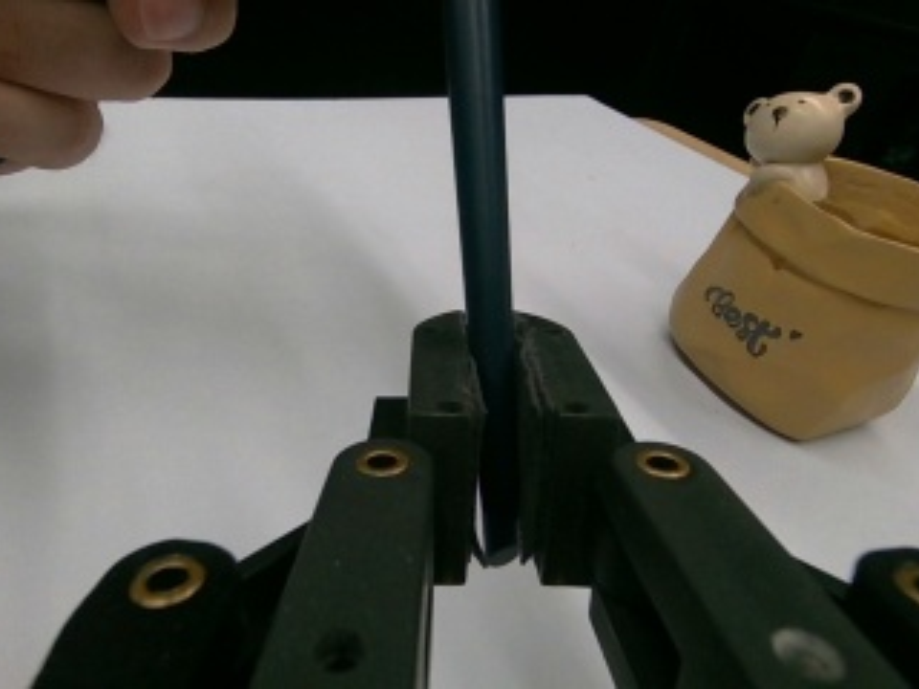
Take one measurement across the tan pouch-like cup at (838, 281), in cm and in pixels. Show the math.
True size ~ 10.0 cm
Edge pixels: (749, 411), (907, 182)
Apparent size = sqrt((907 - 749)**2 + (411 - 182)**2) = 278 px
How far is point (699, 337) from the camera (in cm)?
23.3
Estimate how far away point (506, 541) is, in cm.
9.1
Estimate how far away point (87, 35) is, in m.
0.13
